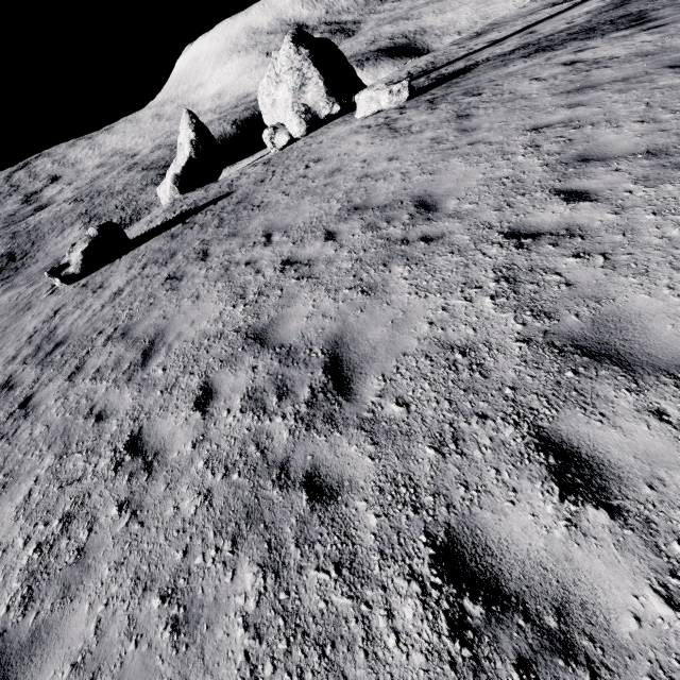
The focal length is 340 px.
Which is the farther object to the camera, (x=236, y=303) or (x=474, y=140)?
(x=474, y=140)

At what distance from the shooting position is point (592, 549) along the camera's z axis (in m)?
2.08

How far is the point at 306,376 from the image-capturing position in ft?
13.7

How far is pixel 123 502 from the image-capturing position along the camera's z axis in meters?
3.76

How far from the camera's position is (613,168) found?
16.1 feet

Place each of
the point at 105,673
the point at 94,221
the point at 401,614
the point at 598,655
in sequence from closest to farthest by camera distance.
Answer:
the point at 598,655
the point at 401,614
the point at 105,673
the point at 94,221

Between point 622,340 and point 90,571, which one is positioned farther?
point 90,571

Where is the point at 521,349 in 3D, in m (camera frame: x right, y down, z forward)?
(1.76, 0.09, 3.30)

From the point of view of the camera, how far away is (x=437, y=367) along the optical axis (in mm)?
3523

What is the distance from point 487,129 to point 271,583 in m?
9.82

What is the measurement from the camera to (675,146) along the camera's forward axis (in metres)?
4.73

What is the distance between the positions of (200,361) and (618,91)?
9.54 m

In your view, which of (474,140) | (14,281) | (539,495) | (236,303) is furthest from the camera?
(14,281)

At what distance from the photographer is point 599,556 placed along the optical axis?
2.05 meters

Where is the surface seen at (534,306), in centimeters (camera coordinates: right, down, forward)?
(207, -36, 361)

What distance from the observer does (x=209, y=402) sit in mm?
4477

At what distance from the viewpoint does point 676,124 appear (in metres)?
5.11

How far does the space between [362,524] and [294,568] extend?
622 mm

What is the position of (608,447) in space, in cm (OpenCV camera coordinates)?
(192, 77, 244)

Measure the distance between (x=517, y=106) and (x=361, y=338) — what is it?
8.38 m

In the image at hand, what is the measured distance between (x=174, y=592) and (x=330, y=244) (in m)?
5.64

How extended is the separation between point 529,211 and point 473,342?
2.66 meters

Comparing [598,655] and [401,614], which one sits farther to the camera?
[401,614]
